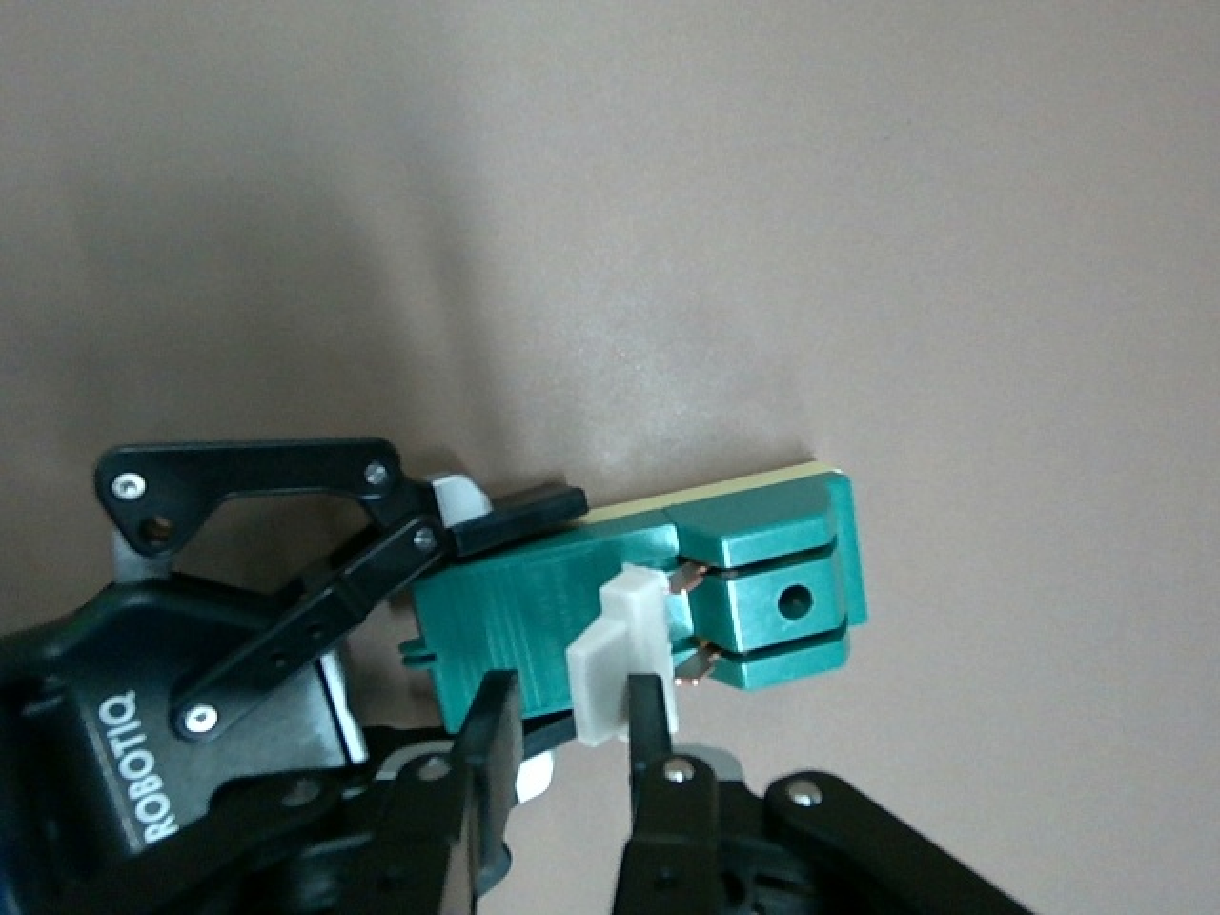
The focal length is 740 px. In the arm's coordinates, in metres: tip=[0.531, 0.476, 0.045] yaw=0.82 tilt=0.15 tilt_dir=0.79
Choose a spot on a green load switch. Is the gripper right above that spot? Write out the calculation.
Green load switch: pixel (544, 582)
Spot straight below the gripper: (556, 681)
Gap right in the image ~ -0.003 m
Gap up in the image ~ 0.027 m
Image right, in the arm's axes = (cos(yaw), sin(yaw)) = (cos(0.82), sin(0.82)) = (0.682, 0.731)
Image up, in the arm's axes = (-sin(yaw), cos(yaw)) = (-0.731, 0.682)
Move = gap right * image right + gap up * image up = -0.003 * (0.682, 0.731) + 0.027 * (-0.731, 0.682) = (-0.022, 0.016) m
New position = tip + move = (0.531, 0.476) + (-0.022, 0.016) = (0.509, 0.492) m
Distance to move = sqrt((-0.022)**2 + 0.016**2) = 0.027 m
Lined up (within 0.02 m)? 0.027 >= 0.02, so no
